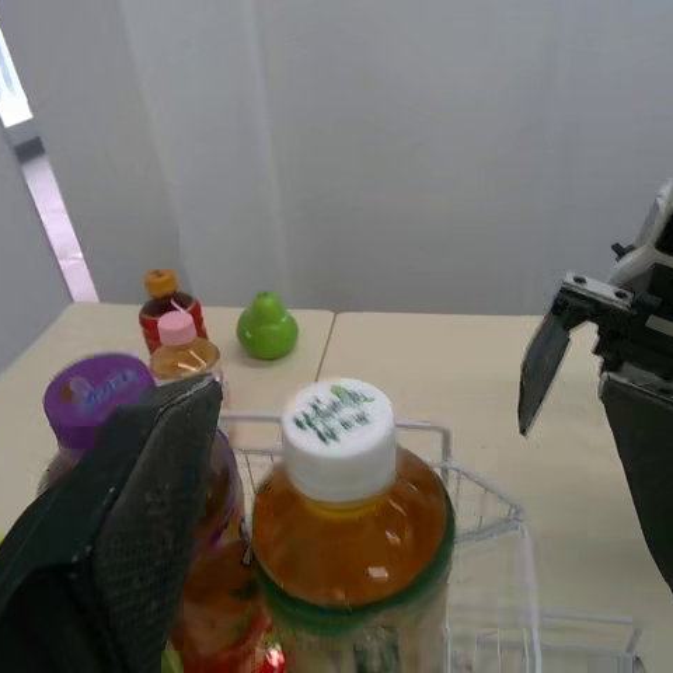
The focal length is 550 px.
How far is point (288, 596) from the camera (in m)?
0.14
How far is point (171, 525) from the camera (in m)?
0.08
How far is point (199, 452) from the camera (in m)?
0.09
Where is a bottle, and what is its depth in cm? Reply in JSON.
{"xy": [352, 539], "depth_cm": 14.3}
